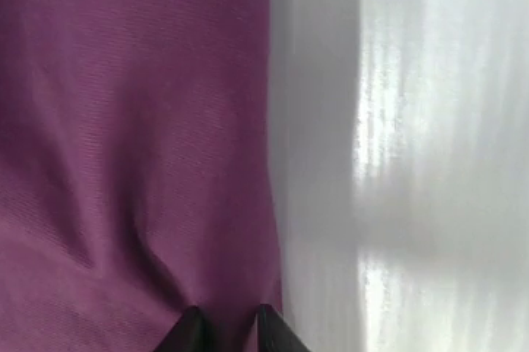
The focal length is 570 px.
- axial distance tip to the purple cloth at (19,83): 2 in
- sideways move to the purple cloth at (19,83): left 2 in
